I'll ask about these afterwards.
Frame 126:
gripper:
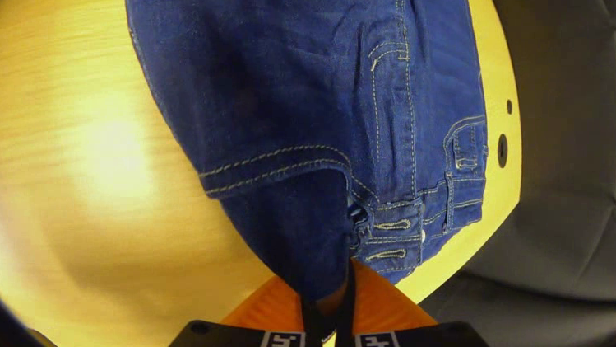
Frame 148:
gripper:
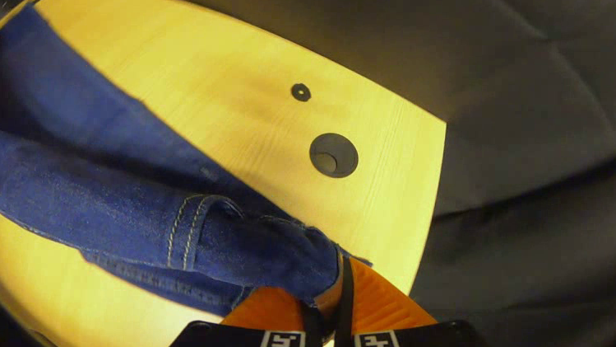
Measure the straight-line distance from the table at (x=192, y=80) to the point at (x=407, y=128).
29.0cm
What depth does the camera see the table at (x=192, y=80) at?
26.2cm
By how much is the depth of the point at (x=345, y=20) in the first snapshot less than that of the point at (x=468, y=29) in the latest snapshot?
3.9cm
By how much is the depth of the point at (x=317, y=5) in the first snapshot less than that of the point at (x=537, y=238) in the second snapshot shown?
15.1cm
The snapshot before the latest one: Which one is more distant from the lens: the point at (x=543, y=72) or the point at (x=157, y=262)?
The point at (x=543, y=72)
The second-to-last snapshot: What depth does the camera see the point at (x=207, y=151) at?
10.5cm
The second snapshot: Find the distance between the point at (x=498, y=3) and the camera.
13.3cm
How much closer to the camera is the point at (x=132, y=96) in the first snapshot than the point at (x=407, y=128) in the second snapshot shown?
25.2cm
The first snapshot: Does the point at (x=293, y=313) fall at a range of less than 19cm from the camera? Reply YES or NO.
YES
